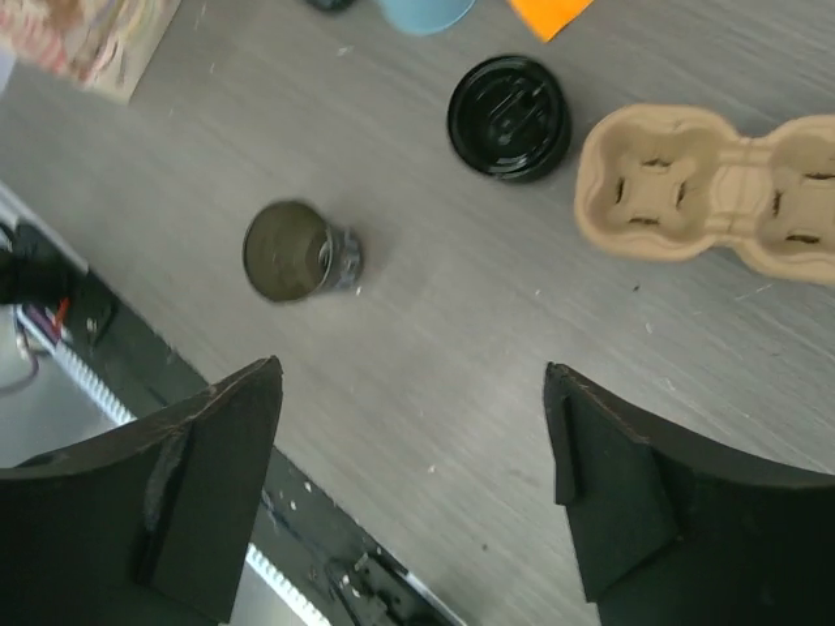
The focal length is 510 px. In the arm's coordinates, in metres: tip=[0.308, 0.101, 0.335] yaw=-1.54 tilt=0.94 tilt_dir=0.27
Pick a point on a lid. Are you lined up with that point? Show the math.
Lid: at (509, 123)
Where the gripper would land if lowered vertically: (527, 341)
Offset right in the image ≈ -0.007 m
Offset up in the image ≈ 0.170 m
Image right, in the arm's axes = (cos(yaw), sin(yaw)) = (cos(-1.54), sin(-1.54)) = (0.031, -1.000)
Image up, in the arm's axes = (-sin(yaw), cos(yaw)) = (1.000, 0.031)
Move = offset right * image right + offset up * image up = -0.007 * (0.031, -1.000) + 0.170 * (1.000, 0.031) = (0.170, 0.012) m
New position = tip + move = (0.308, 0.101) + (0.170, 0.012) = (0.478, 0.113) m
Distance to move = sqrt(0.170^2 + 0.012^2) = 0.170 m
Lined up (within 0.02 m)? 0.170 >= 0.02, so no
